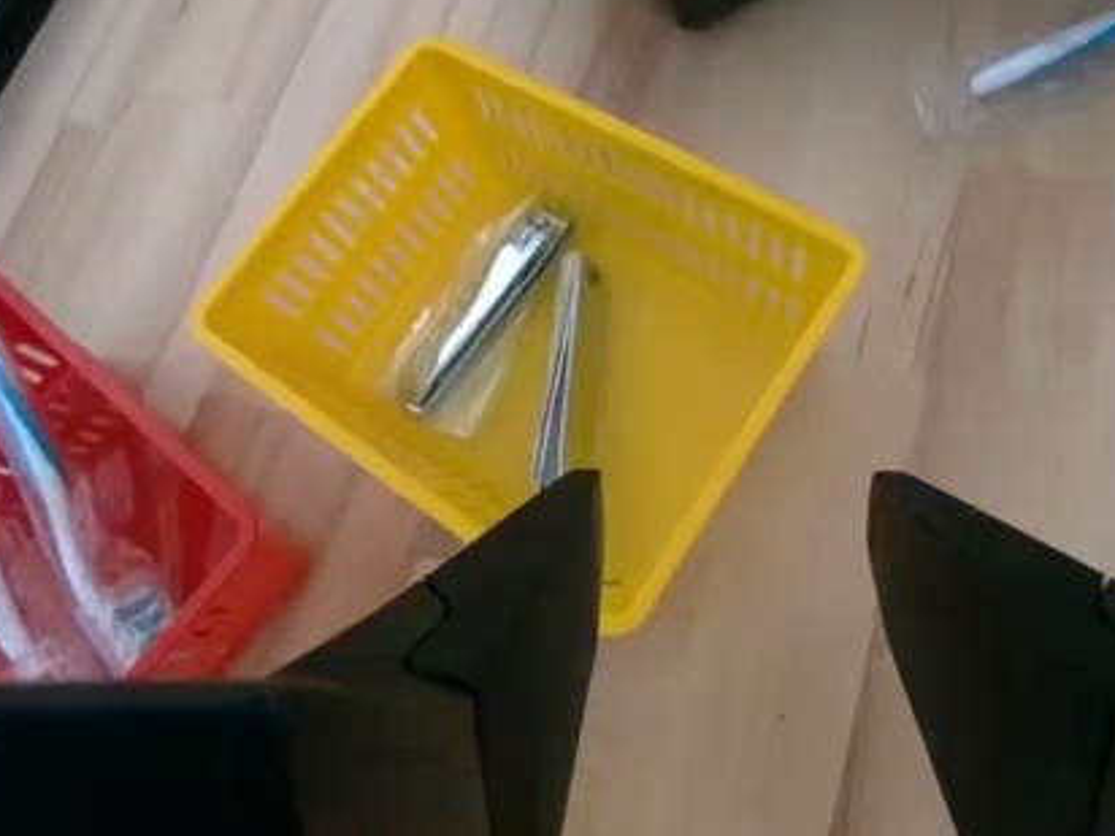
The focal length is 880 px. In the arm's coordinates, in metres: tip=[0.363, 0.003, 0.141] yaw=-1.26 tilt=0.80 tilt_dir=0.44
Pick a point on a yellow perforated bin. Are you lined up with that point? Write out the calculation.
Yellow perforated bin: at (683, 385)
Going straight down, the gripper lands at: (775, 658)
Gap right in the picture: about -0.024 m
Gap up in the picture: about 0.080 m
Picture right, in the arm's axes = (cos(yaw), sin(yaw)) = (cos(-1.26), sin(-1.26)) = (0.306, -0.952)
Picture up, in the arm's axes = (-sin(yaw), cos(yaw)) = (0.952, 0.306)
Move = gap right * picture right + gap up * picture up = -0.024 * (0.306, -0.952) + 0.080 * (0.952, 0.306) = (0.069, 0.047) m
Target = tip + move = (0.363, 0.003) + (0.069, 0.047) = (0.432, 0.050) m
Length of the move = sqrt(0.069^2 + 0.047^2) = 0.083 m
Lined up (within 0.02 m)? 0.083 >= 0.02, so no
